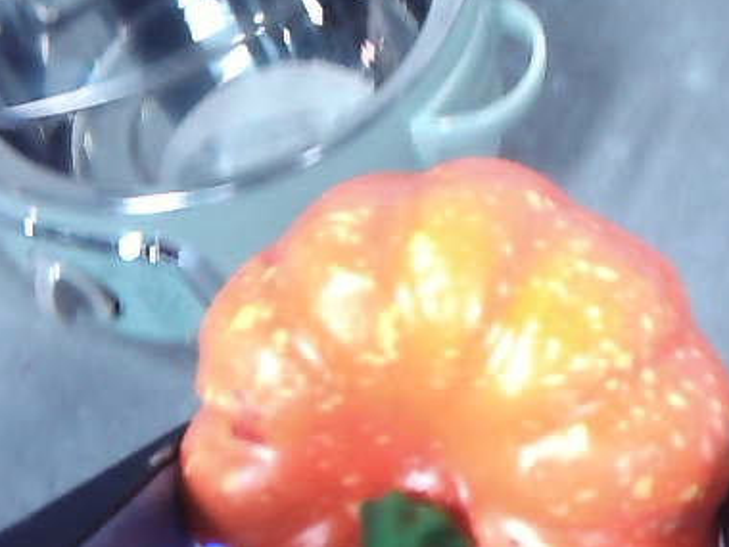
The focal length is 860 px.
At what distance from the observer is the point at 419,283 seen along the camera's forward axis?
0.10 meters

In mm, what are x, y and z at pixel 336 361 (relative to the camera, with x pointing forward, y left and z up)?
(101, 3, -10)

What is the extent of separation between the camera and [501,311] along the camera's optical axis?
0.325 ft

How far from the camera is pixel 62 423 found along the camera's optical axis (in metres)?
0.44

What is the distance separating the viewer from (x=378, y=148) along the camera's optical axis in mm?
331

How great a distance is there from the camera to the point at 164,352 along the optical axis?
45.2 cm

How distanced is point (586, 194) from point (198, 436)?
36.9 centimetres

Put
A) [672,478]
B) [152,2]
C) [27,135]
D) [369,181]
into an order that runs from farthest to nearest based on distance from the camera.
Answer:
[152,2], [27,135], [369,181], [672,478]

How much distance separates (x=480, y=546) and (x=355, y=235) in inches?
1.57

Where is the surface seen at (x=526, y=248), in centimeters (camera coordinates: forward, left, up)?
(10.3, -2.0, 0.3)

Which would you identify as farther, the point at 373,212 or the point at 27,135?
the point at 27,135

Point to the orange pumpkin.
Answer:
(472, 419)

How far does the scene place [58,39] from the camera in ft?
1.52

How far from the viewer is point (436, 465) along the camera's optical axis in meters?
0.10

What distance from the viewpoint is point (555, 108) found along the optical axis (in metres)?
0.48

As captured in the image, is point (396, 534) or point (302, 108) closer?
point (396, 534)

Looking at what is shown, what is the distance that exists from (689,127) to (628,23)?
0.08 m

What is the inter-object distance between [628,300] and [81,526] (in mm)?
63
